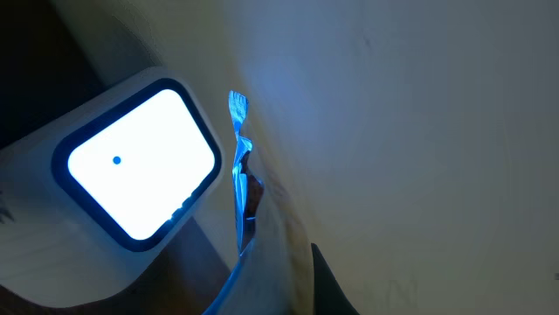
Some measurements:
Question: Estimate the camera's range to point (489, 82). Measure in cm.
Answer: 18.2 centimetres

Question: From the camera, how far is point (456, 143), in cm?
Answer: 20.7 centimetres

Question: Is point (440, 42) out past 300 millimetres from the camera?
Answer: no

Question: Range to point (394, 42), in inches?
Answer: 7.1 inches

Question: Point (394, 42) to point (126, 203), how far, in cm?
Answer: 18.5 centimetres

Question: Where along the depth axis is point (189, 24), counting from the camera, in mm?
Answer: 198 millimetres

